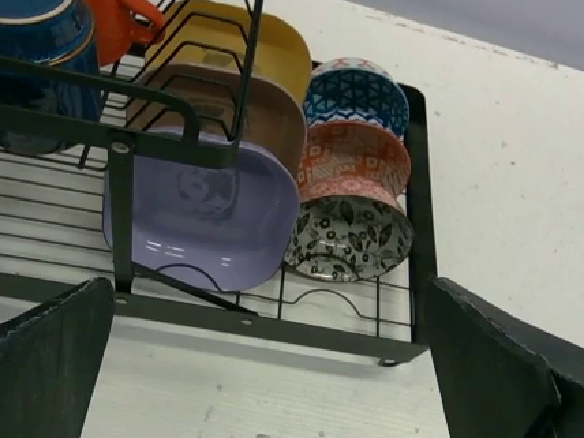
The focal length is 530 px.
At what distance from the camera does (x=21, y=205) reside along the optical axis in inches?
18.13

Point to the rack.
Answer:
(419,225)

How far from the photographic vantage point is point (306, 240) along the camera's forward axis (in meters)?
0.491

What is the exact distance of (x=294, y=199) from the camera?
388mm

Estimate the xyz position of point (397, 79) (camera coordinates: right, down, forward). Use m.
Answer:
(0.131, -0.173, 0.663)

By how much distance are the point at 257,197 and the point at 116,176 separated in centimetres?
16.4

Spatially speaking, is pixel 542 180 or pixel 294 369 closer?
pixel 294 369

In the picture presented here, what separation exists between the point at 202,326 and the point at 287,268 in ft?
0.343

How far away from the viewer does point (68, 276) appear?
0.440 meters

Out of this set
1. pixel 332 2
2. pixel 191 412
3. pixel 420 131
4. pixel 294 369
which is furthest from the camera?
pixel 332 2

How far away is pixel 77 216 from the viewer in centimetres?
46.9

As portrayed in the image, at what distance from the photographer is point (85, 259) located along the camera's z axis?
45.1 centimetres

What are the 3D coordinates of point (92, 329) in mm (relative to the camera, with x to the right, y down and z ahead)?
(-50, 28, 132)

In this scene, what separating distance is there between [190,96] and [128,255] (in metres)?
0.137

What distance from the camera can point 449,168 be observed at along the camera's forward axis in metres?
0.611

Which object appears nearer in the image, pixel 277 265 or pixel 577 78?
pixel 277 265

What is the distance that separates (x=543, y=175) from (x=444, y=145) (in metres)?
0.131

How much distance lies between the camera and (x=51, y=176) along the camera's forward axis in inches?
18.95
